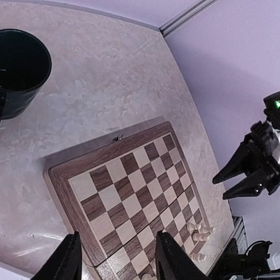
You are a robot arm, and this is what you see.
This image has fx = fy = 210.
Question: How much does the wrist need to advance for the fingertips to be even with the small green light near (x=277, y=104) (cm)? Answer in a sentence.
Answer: Ignoring sideways offset, the small green light near (x=277, y=104) is ahead of the fingertips along the tool axis by 20.2 cm.

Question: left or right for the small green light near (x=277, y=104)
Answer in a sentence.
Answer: The lateral correction needed for the small green light near (x=277, y=104) is to the right.

